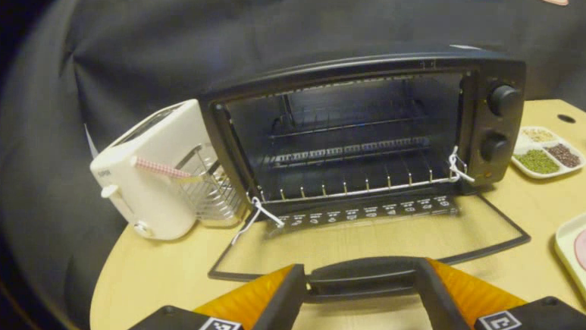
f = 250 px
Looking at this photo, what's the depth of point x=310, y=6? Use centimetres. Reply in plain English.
In this image, the depth of point x=310, y=6 is roughly 41.0 centimetres.
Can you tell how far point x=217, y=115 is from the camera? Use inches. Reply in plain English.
The z-distance from the camera to point x=217, y=115 is 9.4 inches.
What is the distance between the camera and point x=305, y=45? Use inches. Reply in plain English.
Along the camera's viewing axis, point x=305, y=45 is 18.3 inches out.
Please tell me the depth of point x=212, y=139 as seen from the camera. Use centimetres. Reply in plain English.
The camera is separated from point x=212, y=139 by 25.8 centimetres.
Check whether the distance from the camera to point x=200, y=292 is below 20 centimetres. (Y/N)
N.
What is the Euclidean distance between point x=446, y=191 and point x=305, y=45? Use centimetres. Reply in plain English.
Measured in 3D, the distance from point x=446, y=191 to point x=305, y=45 is 42.5 centimetres.
